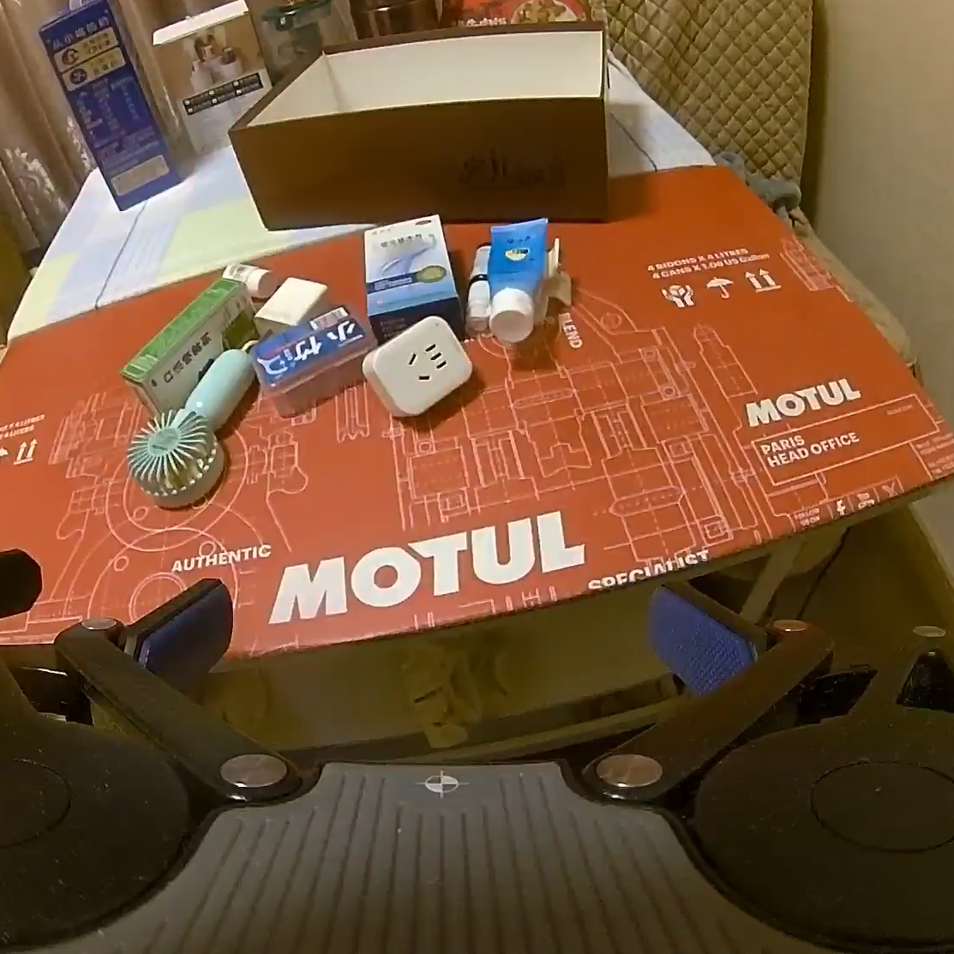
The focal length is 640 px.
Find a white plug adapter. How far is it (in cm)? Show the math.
Pixel: (411, 371)
Endpoints: (377, 394), (459, 342)
Size in the image = √((459 - 377)² + (394 - 342)²) = 97 px
Actual size ≈ 6.3 cm
Distance = focal length × actual size / size in the image = 640 × 6.3 / 97 = 41.6 cm
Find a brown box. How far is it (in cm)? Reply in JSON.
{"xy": [453, 123], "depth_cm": 48.6}
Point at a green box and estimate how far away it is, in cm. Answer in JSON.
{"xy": [216, 321], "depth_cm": 46.1}
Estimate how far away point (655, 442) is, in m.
0.376
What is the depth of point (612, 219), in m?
0.535
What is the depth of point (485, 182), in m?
0.526
